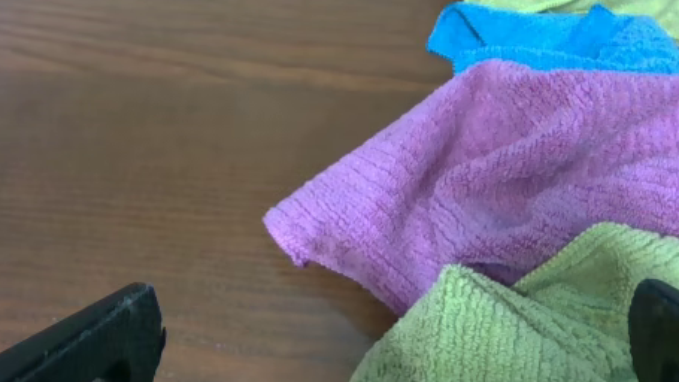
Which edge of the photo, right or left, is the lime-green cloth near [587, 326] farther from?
left
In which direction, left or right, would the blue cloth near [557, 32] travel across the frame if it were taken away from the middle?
right
